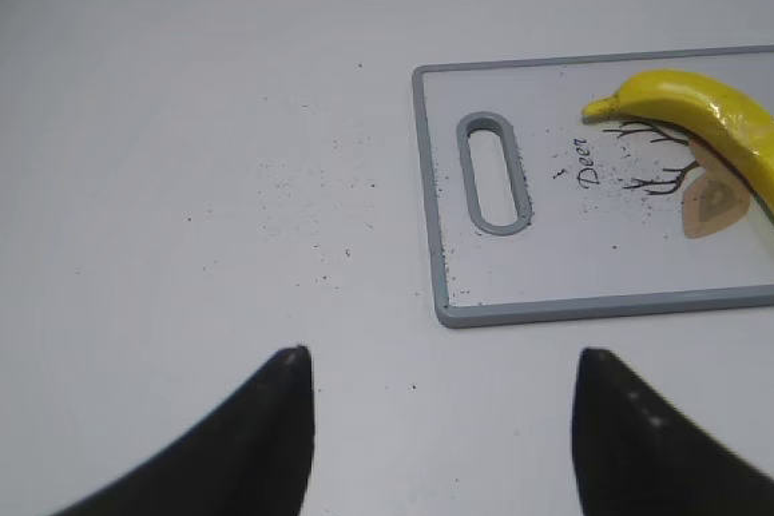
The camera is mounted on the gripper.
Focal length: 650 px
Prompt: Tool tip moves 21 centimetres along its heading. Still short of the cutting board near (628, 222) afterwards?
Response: yes

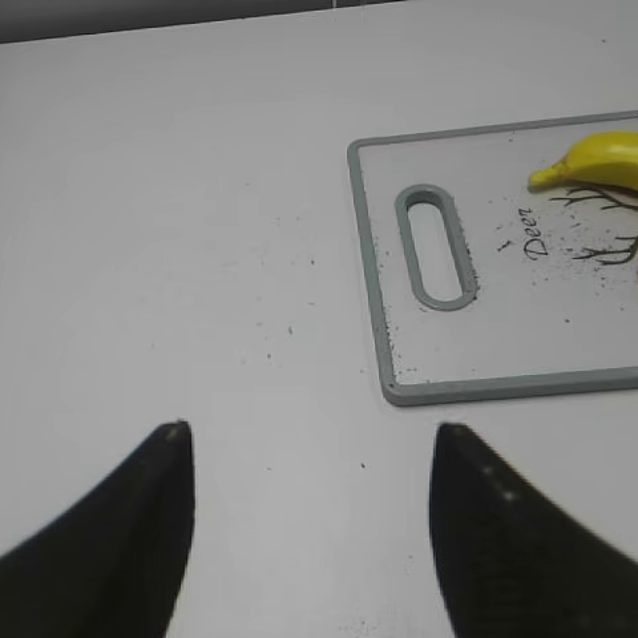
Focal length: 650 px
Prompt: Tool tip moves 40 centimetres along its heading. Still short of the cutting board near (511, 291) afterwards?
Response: no

